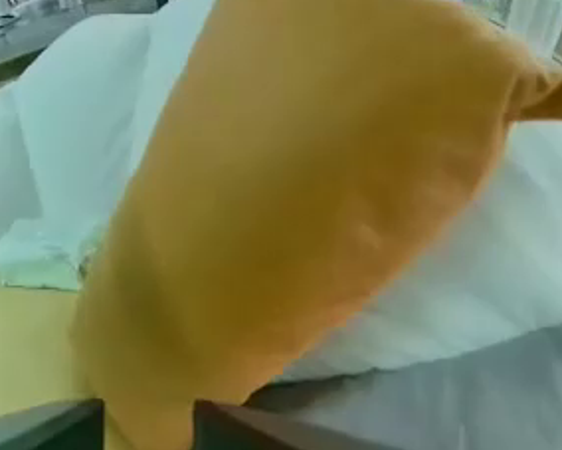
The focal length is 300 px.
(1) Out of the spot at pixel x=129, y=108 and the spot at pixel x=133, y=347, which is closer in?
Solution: The spot at pixel x=133, y=347.
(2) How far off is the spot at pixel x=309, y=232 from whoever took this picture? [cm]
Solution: Approx. 12.2 centimeters.
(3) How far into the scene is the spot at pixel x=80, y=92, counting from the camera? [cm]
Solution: Approx. 32.0 centimeters.
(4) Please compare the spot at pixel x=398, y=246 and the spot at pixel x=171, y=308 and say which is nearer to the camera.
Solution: The spot at pixel x=398, y=246.
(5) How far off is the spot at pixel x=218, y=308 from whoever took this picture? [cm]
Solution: Approx. 14.0 centimeters.
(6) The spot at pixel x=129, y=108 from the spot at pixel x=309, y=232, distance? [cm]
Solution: Approx. 31.4 centimeters.
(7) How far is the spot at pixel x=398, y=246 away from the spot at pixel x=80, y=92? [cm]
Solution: Approx. 40.5 centimeters.
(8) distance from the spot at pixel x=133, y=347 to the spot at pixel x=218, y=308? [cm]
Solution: Approx. 8.6 centimeters.
